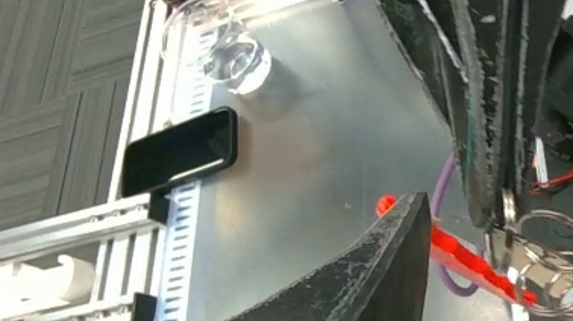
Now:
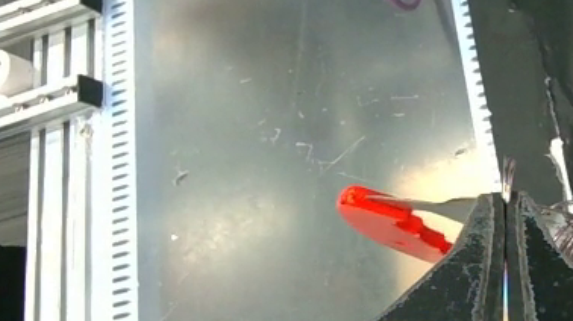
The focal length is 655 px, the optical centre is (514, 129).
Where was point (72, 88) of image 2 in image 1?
[127, 306]
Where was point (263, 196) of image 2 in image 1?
out of view
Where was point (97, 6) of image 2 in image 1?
[163, 218]
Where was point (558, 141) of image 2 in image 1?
out of view
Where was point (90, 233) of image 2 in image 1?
out of view
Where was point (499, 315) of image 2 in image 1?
on the gripper
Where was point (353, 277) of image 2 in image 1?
out of view
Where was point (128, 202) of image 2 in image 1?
out of view
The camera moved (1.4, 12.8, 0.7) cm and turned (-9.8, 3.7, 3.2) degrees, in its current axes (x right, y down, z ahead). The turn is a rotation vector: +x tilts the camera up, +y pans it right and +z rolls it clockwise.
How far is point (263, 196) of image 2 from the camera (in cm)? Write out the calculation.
Same point in image 1: out of view, so can't triangulate
Depth by eye ≈ 58.0 cm
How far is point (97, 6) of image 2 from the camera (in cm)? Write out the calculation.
Same point in image 1: (163, 218)
Lens distortion: small
With the camera's turn undone = (163, 218) rotated by (9.8, -3.7, -3.2) degrees = (113, 128)
Disparity in y = 128 - 6 = 122 px
Pixels from centre = 128 - 129 = -1 px
Depth = (focal length · move down - pixels from centre · move ahead) / disparity = (655 · 12.8 - (-1) · 0.7) / 122 = (8384 - (-0.7)) / 122 = 8384.7 / 122 = 68.7 cm
